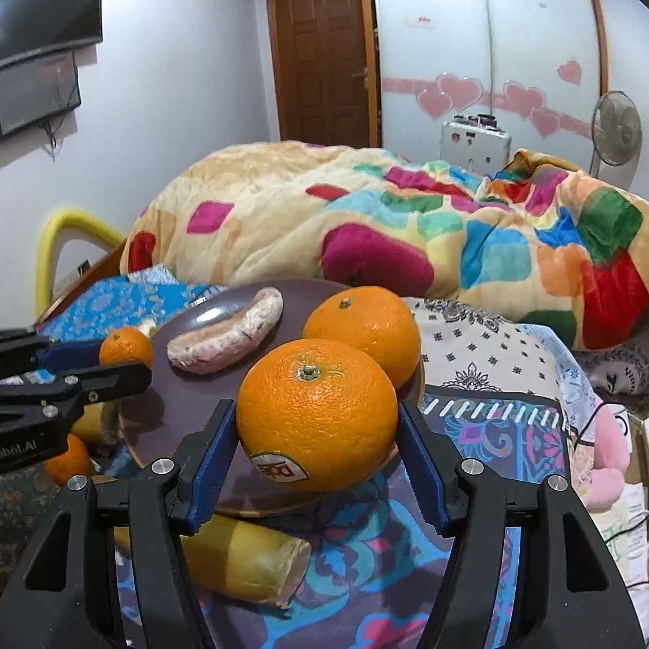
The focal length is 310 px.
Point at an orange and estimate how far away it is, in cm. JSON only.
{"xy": [316, 415], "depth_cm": 9.3}
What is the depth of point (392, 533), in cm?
12.0
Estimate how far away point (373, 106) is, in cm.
145.3
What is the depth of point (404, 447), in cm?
9.6
